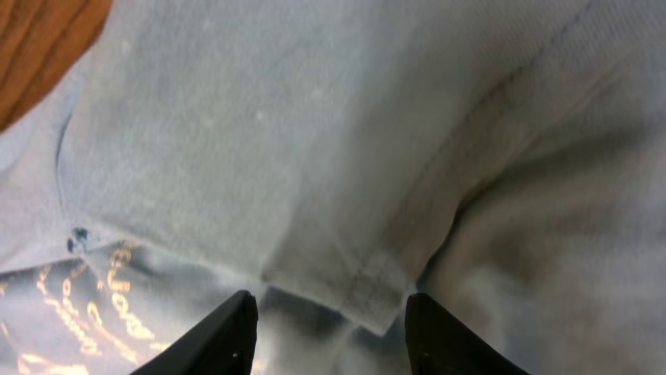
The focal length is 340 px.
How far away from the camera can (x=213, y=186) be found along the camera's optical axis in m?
0.101

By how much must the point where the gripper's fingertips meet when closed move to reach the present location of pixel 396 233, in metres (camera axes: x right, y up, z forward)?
(0.020, 0.021, 0.005)

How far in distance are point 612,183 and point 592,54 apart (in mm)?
32

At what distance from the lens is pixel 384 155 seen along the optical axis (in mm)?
95

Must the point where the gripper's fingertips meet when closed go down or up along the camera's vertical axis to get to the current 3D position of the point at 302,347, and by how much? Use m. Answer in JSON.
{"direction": "down", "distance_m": 0.018}

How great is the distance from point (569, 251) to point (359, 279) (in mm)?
58

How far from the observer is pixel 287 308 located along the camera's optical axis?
0.111 m

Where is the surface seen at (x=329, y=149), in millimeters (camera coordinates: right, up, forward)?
(0, 10, 96)

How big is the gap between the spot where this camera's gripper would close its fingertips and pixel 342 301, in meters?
0.011

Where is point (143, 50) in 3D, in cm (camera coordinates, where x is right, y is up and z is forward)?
(-4.9, 3.6, 8.8)

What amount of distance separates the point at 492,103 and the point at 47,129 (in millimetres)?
130

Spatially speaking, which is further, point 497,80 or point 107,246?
point 107,246

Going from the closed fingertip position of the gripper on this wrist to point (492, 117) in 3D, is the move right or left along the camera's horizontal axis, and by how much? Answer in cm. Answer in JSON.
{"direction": "right", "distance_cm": 4.3}

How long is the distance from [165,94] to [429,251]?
0.087 m

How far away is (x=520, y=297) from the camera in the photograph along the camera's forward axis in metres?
0.097

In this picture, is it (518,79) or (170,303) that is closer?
(518,79)

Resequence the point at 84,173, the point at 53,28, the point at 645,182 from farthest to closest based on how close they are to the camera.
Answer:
the point at 53,28 > the point at 84,173 > the point at 645,182

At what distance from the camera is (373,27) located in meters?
0.086

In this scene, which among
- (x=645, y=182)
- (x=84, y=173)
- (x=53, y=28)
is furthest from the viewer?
(x=53, y=28)

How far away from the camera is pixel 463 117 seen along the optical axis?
0.092 metres

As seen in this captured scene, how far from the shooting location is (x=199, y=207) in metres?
0.104

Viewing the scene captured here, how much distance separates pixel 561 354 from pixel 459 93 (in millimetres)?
83

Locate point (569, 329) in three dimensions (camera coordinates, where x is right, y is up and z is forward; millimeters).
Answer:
(69, -41, 96)

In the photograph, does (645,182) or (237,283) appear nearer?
(645,182)

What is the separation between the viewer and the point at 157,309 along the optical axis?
115mm

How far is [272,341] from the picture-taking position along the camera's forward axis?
0.368 feet
